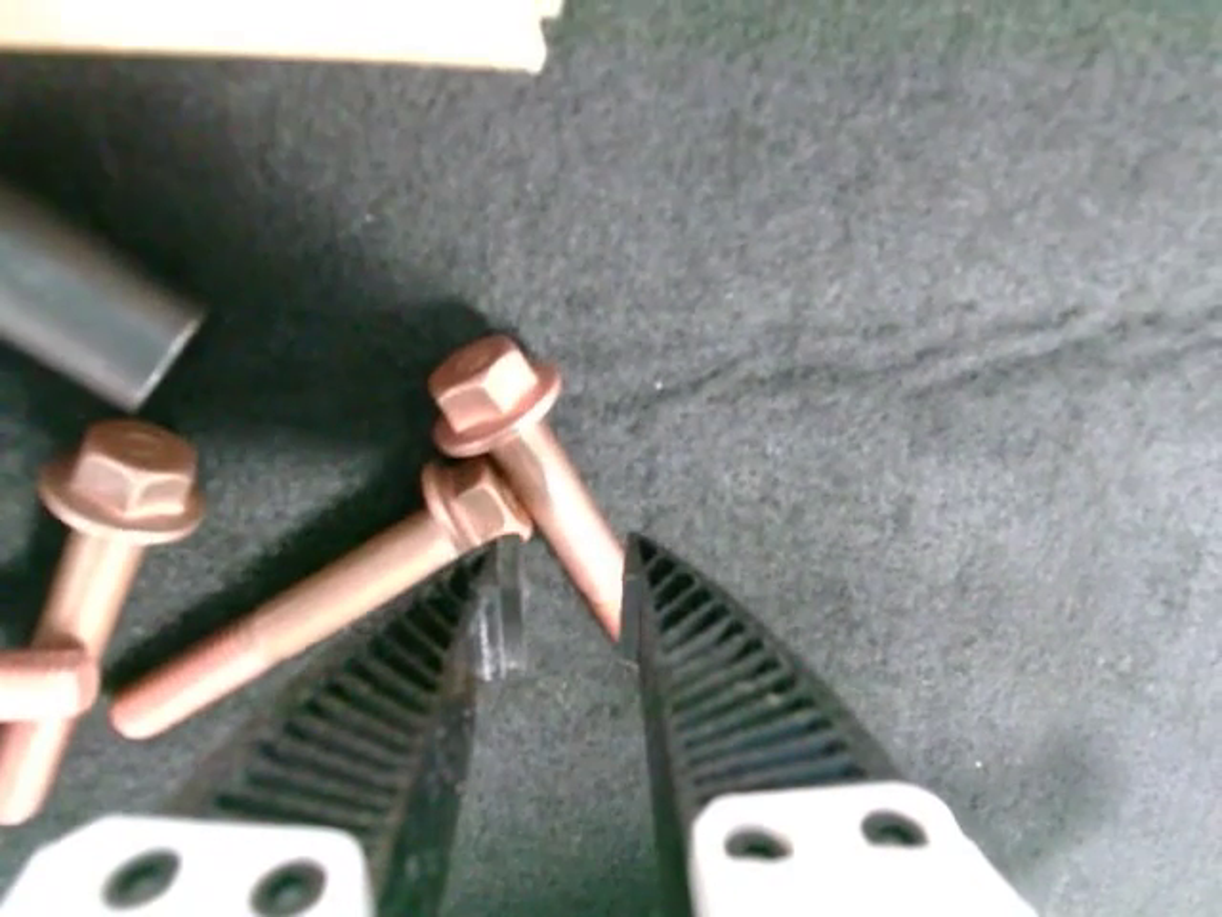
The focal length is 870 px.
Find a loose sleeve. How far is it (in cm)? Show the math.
Pixel: (86, 316)
Endpoints: (38, 358), (106, 244)
Apparent size = √((106 - 38)² + (358 - 244)²) = 133 px
True size ≈ 1.9 cm
Depth = focal length · true size / apparent size = 870 · 1.9 / 133 = 12.4 cm
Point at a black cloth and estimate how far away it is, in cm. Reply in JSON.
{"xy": [955, 287], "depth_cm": 15.8}
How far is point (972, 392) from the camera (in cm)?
16.9
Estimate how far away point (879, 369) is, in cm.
16.3
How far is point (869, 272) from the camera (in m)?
0.155
